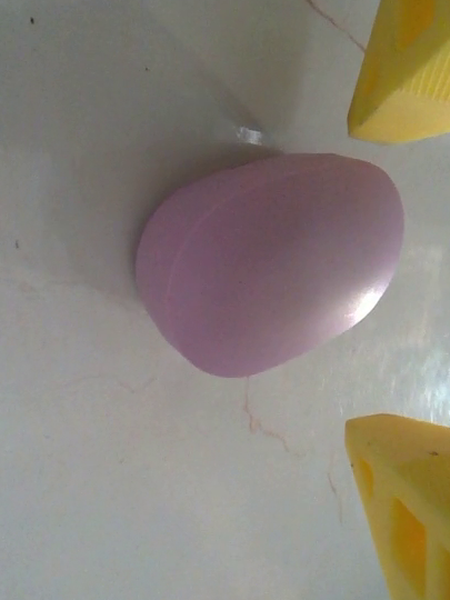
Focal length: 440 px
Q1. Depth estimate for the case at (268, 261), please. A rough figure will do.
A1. 3 inches

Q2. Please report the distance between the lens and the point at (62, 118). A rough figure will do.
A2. 3 inches

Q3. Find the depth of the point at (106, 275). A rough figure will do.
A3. 4 inches

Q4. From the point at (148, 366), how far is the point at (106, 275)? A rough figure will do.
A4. 1 inch

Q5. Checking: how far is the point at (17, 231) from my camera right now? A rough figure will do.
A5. 3 inches

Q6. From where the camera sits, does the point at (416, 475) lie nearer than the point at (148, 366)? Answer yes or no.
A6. Yes

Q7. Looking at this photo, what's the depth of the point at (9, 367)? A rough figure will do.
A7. 4 inches

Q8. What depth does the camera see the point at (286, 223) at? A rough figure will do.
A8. 3 inches

